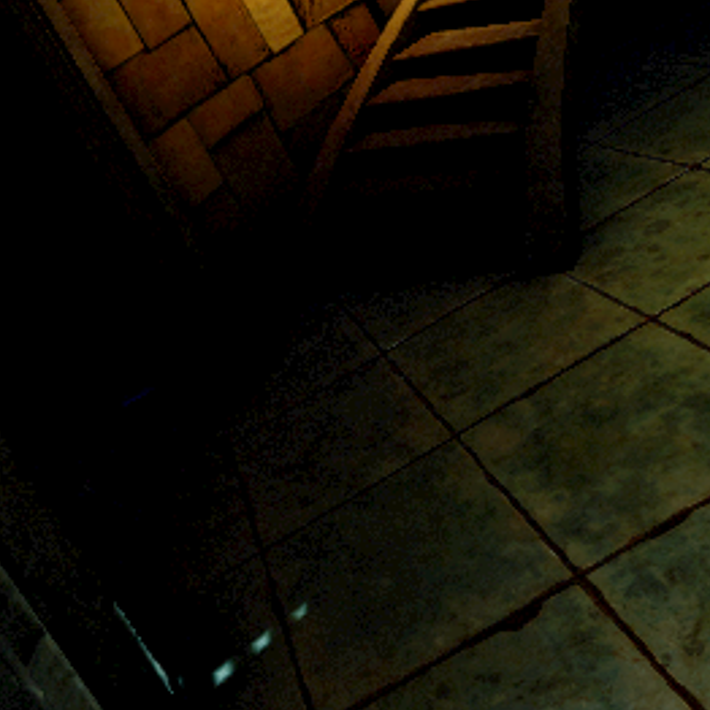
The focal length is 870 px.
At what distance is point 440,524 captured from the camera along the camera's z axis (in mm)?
4226

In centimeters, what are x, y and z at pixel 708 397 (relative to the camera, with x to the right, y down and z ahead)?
(142, 11, 414)

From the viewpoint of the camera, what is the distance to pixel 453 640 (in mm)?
3694

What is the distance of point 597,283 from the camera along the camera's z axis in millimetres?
5232

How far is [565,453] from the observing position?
13.9ft

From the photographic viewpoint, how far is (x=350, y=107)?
24.2ft

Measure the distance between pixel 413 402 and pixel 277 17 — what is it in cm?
388

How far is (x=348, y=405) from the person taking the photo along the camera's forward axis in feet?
17.6

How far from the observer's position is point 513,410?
15.2ft

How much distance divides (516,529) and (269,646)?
115 centimetres

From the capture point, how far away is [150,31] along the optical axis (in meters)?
6.38

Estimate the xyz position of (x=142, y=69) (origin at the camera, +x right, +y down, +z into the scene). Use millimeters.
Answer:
(-1632, -2214, 6313)

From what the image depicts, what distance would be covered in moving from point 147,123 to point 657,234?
3535 mm

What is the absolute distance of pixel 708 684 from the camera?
3.17 meters

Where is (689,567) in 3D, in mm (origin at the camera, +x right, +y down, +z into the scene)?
(1085, 658, 3517)
